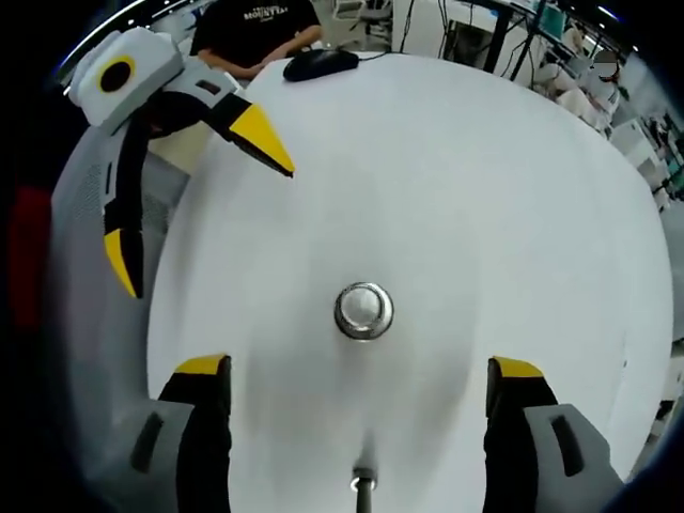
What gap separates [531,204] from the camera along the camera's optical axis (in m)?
0.164

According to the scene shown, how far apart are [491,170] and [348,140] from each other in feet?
0.466

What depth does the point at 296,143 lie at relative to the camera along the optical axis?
20.1 centimetres

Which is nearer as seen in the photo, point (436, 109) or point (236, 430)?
point (236, 430)

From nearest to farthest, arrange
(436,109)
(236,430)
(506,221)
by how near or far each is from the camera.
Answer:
(236,430)
(506,221)
(436,109)

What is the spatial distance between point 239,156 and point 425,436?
308 mm

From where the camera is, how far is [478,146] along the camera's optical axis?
0.609ft

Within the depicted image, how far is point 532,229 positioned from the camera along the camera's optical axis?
157 millimetres

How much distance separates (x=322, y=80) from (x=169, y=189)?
0.243 meters

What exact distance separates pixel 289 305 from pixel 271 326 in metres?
0.021

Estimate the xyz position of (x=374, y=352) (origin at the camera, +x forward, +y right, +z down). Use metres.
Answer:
(0.143, 0.017, 0.061)

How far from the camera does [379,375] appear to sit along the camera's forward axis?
13.9cm

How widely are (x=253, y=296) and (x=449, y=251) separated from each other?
15.1 cm

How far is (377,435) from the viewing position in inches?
4.94

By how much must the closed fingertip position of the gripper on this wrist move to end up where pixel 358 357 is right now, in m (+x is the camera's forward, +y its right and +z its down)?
(0.018, 0.002, 0.003)

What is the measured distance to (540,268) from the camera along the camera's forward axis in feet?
0.483

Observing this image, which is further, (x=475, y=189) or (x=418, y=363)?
(x=475, y=189)

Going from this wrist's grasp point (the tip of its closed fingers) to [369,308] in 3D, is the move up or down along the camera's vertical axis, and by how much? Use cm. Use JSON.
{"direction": "up", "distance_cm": 3.3}

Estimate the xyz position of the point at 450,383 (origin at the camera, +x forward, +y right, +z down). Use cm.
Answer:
(13.2, 7.1, 8.5)

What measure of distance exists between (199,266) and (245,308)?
0.065 metres

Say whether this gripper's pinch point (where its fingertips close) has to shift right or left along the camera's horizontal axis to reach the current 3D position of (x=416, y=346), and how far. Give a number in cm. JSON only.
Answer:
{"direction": "right", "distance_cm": 4.1}

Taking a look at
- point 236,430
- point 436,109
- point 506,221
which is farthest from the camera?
point 436,109

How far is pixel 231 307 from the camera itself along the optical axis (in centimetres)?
16.0

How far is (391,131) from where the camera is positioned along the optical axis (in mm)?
196

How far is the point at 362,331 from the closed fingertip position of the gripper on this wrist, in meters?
0.022

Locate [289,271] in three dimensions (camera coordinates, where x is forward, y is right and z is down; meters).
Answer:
(0.164, -0.045, 0.008)

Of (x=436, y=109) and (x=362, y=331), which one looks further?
(x=436, y=109)
